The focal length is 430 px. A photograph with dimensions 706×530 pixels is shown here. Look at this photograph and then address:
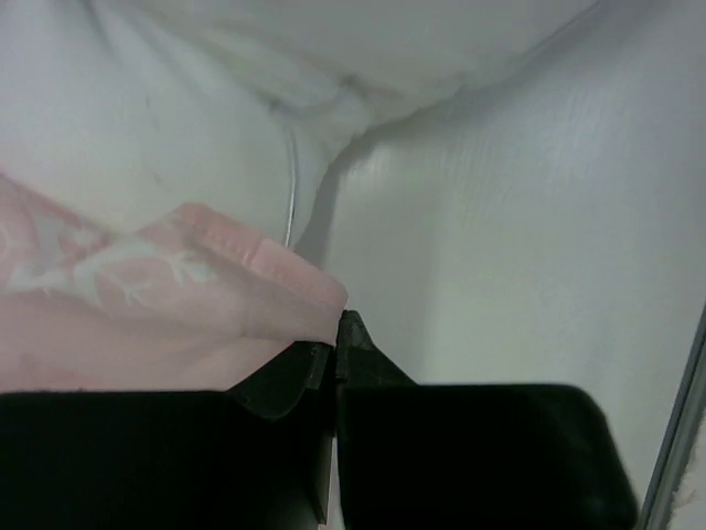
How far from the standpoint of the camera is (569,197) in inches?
11.19

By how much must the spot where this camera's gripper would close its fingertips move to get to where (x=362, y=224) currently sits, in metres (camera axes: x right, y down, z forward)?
(0.010, -0.048, 0.143)

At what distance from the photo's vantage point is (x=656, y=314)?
0.295m

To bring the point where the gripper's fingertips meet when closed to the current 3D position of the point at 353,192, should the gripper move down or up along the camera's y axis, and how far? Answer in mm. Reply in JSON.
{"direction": "up", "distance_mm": 69}

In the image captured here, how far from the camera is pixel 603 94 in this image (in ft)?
0.893

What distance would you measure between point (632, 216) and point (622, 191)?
1.9 cm

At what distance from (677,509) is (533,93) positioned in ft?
1.060

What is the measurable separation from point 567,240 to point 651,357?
105 millimetres

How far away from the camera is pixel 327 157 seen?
0.904ft

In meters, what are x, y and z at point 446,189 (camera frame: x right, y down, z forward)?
(0.060, -0.054, 0.287)

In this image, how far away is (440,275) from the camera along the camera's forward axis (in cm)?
29.7

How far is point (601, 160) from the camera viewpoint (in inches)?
10.99

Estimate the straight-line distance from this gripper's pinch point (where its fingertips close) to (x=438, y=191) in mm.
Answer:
166

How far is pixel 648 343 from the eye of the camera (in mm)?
299

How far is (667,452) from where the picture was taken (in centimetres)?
31.3

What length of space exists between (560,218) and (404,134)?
4.67 inches

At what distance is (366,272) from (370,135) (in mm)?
91

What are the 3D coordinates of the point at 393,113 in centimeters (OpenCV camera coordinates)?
(2.4, -10.0, 27.2)

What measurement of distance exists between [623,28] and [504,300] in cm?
18.6

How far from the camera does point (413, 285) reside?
0.981 ft

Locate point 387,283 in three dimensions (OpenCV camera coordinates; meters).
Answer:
(0.022, 0.008, 0.299)

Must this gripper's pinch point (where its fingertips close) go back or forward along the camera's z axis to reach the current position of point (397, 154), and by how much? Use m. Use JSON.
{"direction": "forward", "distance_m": 0.134}
